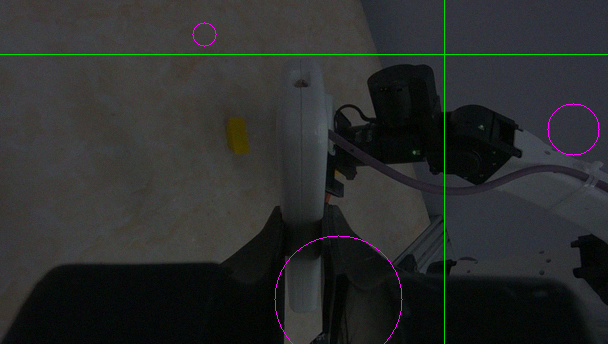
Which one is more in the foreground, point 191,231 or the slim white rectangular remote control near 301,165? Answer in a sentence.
The slim white rectangular remote control near 301,165 is the nearer one.
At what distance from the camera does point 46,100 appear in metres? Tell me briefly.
Somewhere near 0.313 m.
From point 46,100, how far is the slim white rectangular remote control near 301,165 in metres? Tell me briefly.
About 0.345 m, straight-line.
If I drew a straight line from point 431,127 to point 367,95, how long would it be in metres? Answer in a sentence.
It comes to 0.412 m.
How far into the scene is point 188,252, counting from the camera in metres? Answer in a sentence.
The camera is 0.383 m from point 188,252.
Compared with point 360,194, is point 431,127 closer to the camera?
Yes.
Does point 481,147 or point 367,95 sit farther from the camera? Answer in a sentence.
The farther one is point 367,95.
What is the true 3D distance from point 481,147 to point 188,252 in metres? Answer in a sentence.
They're about 0.358 m apart.
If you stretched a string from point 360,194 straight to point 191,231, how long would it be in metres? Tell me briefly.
Straight line: 0.358 m.
